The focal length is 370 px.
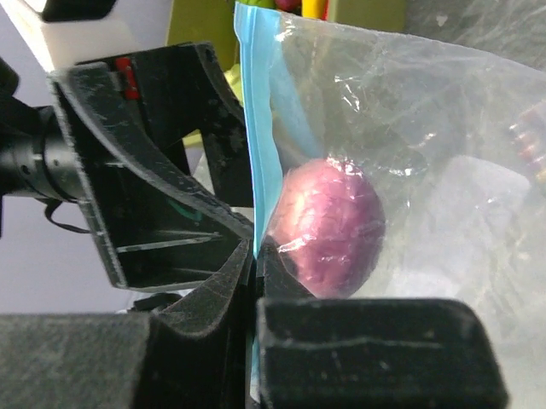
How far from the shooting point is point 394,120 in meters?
0.35

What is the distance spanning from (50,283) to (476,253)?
26.78 inches

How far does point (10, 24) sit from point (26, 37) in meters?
0.42

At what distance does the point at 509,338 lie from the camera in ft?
1.00

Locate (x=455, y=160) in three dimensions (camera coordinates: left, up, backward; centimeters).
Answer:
(-17.5, 4.2, -35.4)

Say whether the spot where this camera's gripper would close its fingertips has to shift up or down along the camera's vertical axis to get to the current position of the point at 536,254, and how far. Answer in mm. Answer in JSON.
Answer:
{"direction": "down", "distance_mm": 23}

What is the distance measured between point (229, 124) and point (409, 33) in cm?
30.7

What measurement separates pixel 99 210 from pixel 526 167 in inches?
12.95

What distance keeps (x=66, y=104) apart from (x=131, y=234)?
0.06 meters

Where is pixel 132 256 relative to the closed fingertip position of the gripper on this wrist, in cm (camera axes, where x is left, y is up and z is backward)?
(5.8, -0.6, -1.8)

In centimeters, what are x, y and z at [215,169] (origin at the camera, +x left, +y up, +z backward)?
(3.7, 2.2, -23.9)

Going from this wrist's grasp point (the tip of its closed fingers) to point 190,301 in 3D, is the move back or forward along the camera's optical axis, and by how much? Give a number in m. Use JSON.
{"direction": "back", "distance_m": 0.061}

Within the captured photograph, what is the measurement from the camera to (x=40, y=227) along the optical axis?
23.93 inches

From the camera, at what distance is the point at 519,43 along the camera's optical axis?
337mm

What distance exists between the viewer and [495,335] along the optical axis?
1.028 ft

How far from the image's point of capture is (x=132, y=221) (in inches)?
6.53

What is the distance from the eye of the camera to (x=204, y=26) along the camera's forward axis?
0.52 meters

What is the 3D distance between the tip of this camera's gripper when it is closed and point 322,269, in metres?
0.03

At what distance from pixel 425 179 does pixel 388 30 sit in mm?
153

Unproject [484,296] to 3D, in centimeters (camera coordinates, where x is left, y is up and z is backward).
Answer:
(-18.6, -8.1, -32.4)

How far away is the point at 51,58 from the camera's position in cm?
15.2

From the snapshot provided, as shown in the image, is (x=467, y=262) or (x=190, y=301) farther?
(x=467, y=262)

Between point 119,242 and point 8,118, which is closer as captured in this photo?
point 119,242

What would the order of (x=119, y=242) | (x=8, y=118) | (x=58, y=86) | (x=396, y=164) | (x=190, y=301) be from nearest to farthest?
(x=190, y=301) < (x=58, y=86) < (x=119, y=242) < (x=8, y=118) < (x=396, y=164)

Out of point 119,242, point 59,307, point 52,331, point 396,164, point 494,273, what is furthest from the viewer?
point 59,307

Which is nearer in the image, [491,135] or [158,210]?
[158,210]

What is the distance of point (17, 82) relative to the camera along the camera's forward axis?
200mm
